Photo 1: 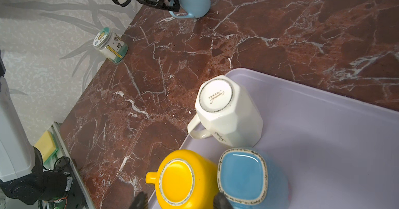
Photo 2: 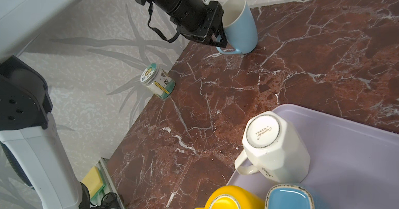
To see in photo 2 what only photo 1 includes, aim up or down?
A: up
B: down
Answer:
B
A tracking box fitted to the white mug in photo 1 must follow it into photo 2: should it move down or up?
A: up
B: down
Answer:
B
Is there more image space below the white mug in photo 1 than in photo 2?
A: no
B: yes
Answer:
B
